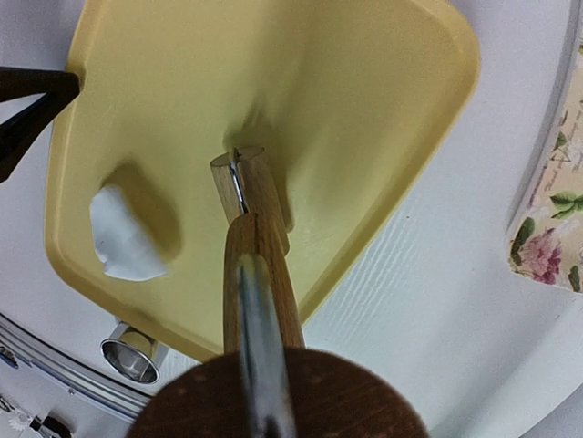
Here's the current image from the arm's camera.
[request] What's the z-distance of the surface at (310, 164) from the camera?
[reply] About 171 mm from the camera.
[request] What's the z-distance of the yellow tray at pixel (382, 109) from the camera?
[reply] About 152 mm from the camera.
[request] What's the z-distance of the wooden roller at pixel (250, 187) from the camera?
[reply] About 147 mm from the camera.
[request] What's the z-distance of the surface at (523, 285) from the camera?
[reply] About 188 mm from the camera.
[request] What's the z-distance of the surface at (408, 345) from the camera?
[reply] About 226 mm from the camera.
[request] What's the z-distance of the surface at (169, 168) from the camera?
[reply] About 184 mm from the camera.
